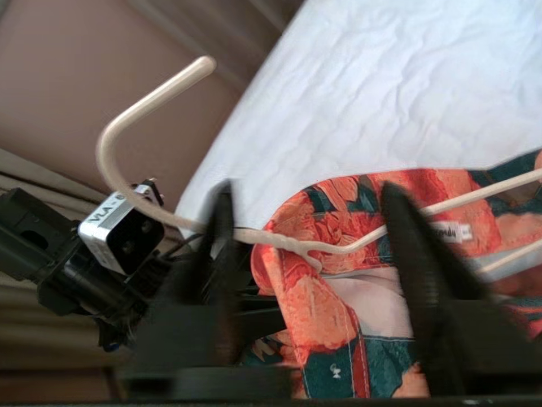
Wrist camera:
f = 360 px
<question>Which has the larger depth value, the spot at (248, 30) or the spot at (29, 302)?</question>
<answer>spot at (248, 30)</answer>
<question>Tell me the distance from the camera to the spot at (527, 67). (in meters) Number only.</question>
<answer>0.50</answer>
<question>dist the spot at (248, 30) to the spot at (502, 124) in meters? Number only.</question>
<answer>1.30</answer>
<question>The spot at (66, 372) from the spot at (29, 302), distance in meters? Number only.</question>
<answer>0.36</answer>
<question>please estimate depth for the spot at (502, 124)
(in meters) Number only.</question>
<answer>0.49</answer>
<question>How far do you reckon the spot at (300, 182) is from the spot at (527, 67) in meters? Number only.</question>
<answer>0.40</answer>
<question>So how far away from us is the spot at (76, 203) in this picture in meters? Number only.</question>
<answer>1.27</answer>
